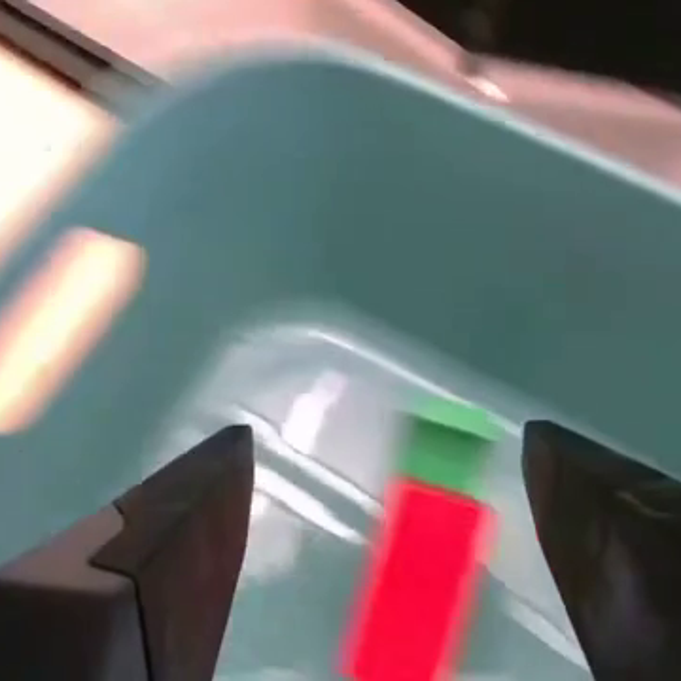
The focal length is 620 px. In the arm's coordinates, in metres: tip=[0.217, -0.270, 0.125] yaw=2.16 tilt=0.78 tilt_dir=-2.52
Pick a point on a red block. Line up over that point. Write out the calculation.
Red block: pixel (419, 557)
Where the gripper would land: (368, 537)
Gap right in the picture ≈ 0.012 m
Gap up in the picture ≈ -0.012 m
Picture right, in the arm's axes = (cos(yaw), sin(yaw)) = (cos(2.16), sin(2.16)) = (-0.556, 0.831)
Picture up, in the arm's axes = (-sin(yaw), cos(yaw)) = (-0.831, -0.556)
Move = gap right × picture right + gap up × picture up = 0.012 × (-0.556, 0.831) + (-0.012) × (-0.831, -0.556) = (0.003, 0.017) m
Goal = tip + move = (0.217, -0.270) + (0.003, 0.017) = (0.220, -0.253) m
Length of the move = √(0.003² + 0.017²) = 0.017 m
Lined up before moving (within 0.02 m)? 0.017 < 0.02, so yes
